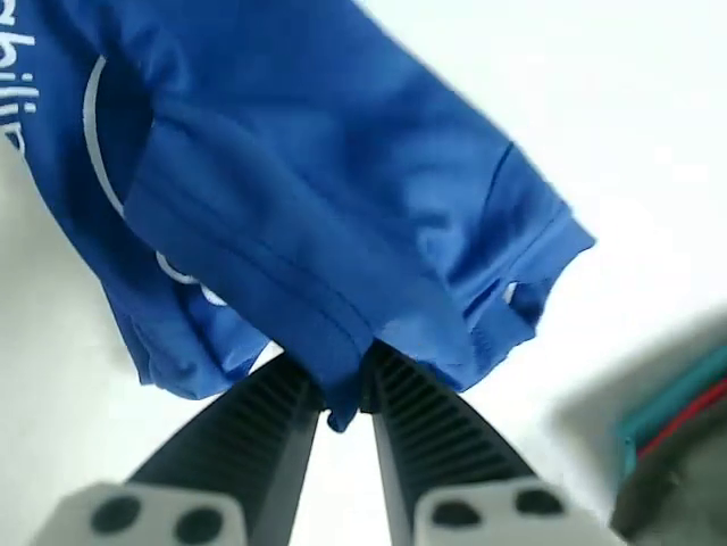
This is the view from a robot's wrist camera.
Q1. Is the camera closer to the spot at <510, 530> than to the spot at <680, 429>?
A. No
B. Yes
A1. B. Yes

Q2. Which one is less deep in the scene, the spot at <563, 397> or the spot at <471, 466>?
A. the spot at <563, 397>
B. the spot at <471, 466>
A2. B. the spot at <471, 466>

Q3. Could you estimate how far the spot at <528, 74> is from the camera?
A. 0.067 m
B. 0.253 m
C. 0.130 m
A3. B. 0.253 m

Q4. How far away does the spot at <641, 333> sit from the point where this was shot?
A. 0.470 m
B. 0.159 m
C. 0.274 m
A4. C. 0.274 m

